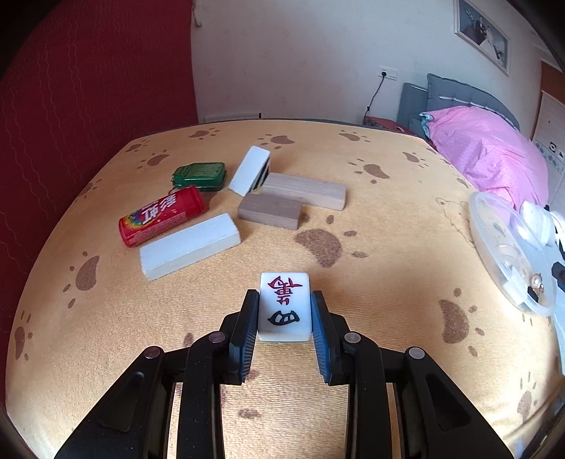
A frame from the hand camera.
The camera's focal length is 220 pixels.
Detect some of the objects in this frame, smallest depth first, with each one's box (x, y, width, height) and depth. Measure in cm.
white rectangular block: [258, 272, 54, 70], 10.9 cm
white rectangular block: [140, 213, 100, 67], 16.5 cm
red candy tube: [119, 185, 87, 62], 17.9 cm
brown wooden block: [238, 194, 63, 36], 20.1 cm
light wooden block: [261, 173, 85, 37], 22.3 cm
green plastic container: [172, 162, 54, 29], 23.2 cm
white rectangular block: [228, 146, 42, 51], 23.4 cm
white wall socket: [379, 66, 19, 15], 112.9 cm

